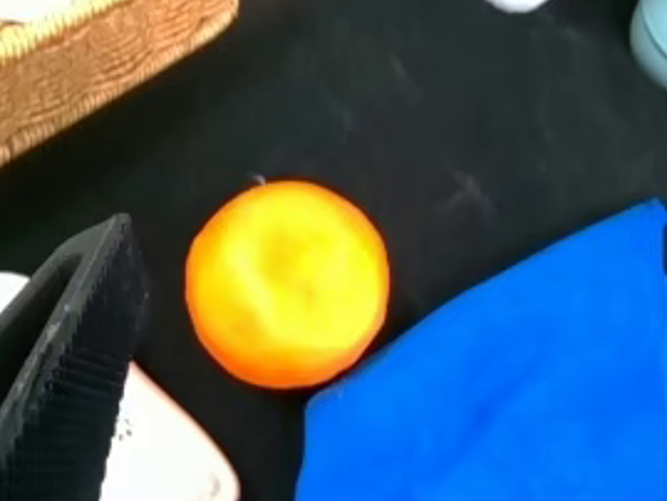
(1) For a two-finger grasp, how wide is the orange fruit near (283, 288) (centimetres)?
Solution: Around 7.0 centimetres, I'd say.
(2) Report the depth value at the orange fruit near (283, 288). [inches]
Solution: Close to 10.7 inches.
